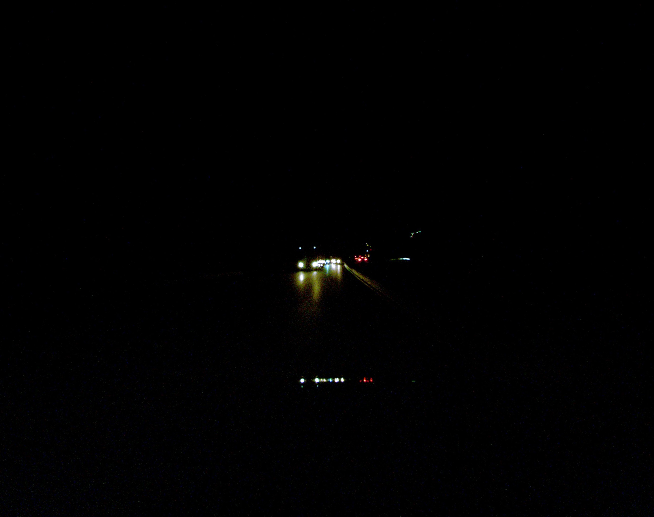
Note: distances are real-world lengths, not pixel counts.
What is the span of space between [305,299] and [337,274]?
13399 millimetres

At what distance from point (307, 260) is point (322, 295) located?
2100 cm

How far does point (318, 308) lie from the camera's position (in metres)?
7.56

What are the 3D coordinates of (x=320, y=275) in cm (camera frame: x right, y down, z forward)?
(-73, 136, 2245)

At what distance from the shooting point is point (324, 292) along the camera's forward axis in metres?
11.3

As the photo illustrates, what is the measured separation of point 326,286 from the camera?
13.3 meters

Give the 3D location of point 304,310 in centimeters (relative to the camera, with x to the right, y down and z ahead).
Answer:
(-77, 160, 752)

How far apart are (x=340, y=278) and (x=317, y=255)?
13.1 metres

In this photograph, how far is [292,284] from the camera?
50.8ft

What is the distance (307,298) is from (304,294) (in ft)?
4.22

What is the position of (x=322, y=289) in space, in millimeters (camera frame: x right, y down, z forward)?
(-336, 1505, 12376)

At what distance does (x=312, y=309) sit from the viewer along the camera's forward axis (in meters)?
7.56

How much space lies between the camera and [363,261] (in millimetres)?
51791

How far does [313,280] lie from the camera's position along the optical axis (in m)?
16.9

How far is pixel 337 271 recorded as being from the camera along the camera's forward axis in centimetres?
2814

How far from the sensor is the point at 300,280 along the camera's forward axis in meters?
18.0
